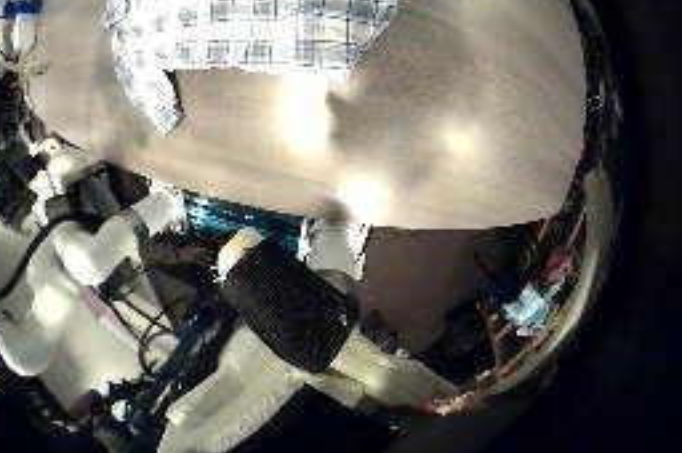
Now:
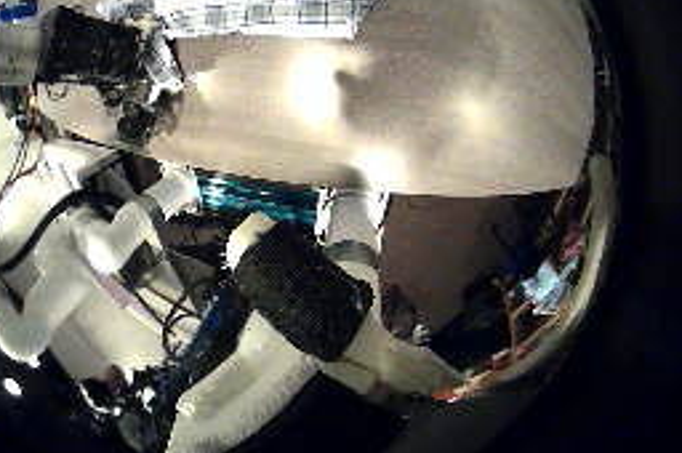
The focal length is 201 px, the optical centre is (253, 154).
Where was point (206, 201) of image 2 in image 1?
[190, 220]
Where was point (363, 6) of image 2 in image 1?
[358, 51]
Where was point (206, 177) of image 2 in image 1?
[191, 197]
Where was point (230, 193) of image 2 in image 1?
[214, 214]
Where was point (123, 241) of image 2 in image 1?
[106, 254]
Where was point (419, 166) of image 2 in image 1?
[399, 201]
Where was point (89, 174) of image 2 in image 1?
[73, 180]
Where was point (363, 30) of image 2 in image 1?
[356, 72]
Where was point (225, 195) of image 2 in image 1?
[209, 216]
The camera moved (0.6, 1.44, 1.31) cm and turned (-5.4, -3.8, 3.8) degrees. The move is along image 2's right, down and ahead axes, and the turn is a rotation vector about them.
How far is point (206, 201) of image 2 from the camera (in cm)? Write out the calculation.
Match in image 1: (190, 220)
Lens distortion: small
Corrected for the turn = (190, 220) rotated by (5.4, 3.8, -3.8) degrees = (209, 202)
Disparity in x = 209 - 206 = 3 px, too small to triangulate
Depth ≈ 56.4 cm
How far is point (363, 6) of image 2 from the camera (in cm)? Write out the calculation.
Match in image 1: (358, 51)
Lens distortion: too large to triangulate
Depth ≈ 17.5 cm
